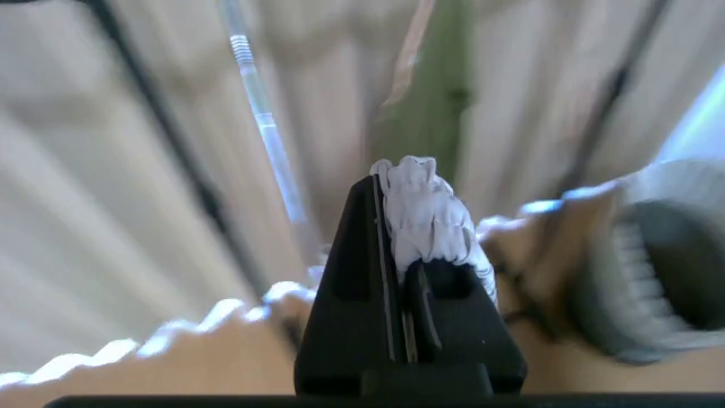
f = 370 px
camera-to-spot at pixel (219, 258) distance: 36.7 in
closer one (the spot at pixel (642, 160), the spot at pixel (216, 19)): The spot at pixel (216, 19)
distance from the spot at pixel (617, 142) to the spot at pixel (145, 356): 63.7 in
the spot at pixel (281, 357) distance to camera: 45.3 in
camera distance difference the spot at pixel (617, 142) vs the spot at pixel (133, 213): 14.4 in
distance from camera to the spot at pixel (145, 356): 45.9 in
